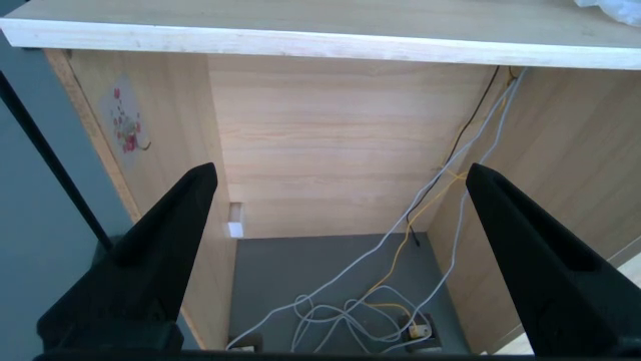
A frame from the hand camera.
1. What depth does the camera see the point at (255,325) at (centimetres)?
From the lens, the point at (255,325) is about 106.0 centimetres away.
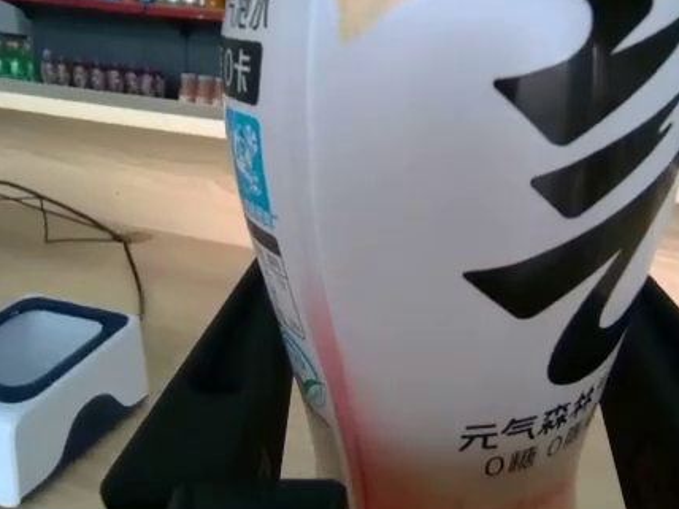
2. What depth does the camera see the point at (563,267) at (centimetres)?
From the lens, the point at (563,267) is about 6.3 centimetres away.
